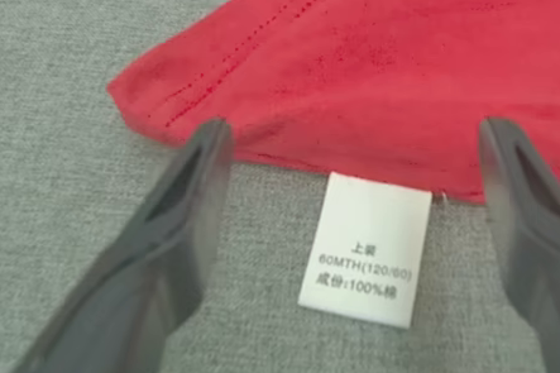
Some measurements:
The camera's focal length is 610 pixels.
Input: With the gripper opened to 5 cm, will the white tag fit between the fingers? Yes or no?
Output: yes
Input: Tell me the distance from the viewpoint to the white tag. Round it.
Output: 15 cm
